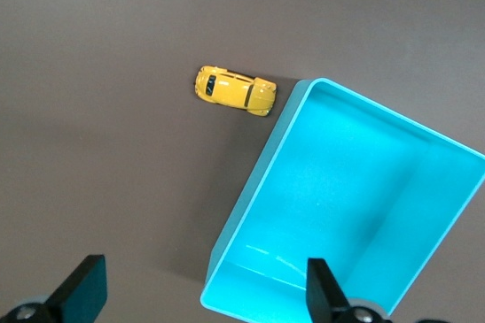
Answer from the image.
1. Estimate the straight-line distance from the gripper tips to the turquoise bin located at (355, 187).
39.4cm.
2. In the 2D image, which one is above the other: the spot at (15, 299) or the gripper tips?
The gripper tips.
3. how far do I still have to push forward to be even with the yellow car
28.2cm.
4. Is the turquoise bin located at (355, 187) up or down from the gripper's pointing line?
Down.
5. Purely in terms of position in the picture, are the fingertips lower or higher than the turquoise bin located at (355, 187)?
Lower.
